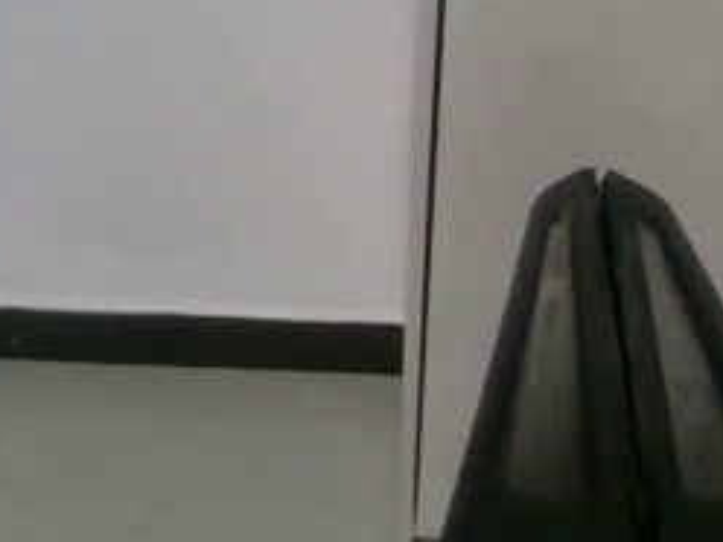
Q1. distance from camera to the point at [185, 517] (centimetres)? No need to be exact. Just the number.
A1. 95

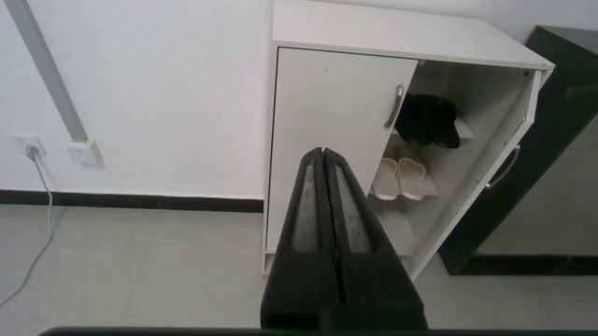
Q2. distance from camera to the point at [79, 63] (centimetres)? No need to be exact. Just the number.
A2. 83

